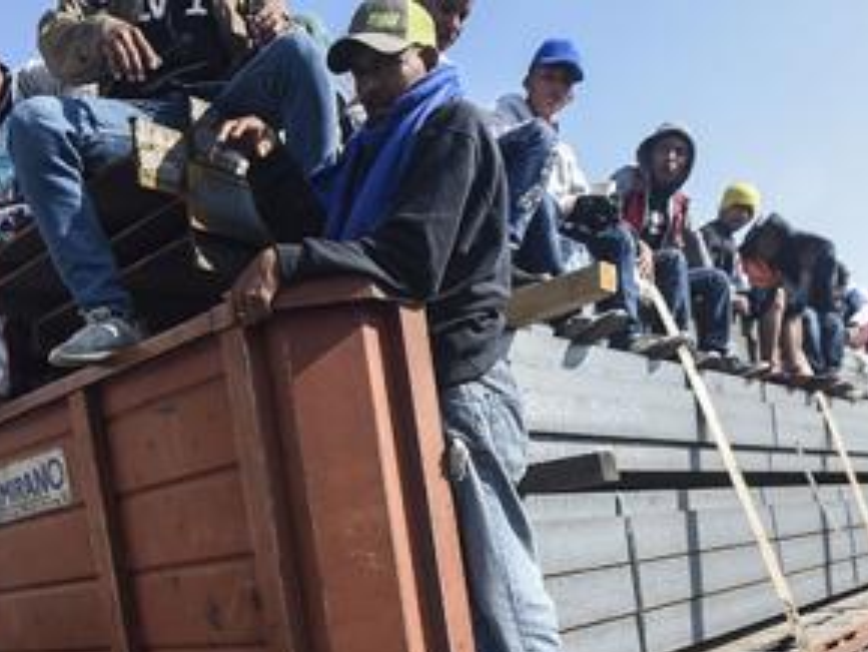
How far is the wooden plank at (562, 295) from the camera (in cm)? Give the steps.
Opposite edges: (507, 311), (617, 277)
Real size ~ 31.7 cm
Apparent size = sqrt((617 - 507)**2 + (311 - 277)**2) = 115 px
Focal length ~ 1130 px
Depth = focal length * real size / apparent size = 1130 * 31.7 / 115 = 311.5 cm
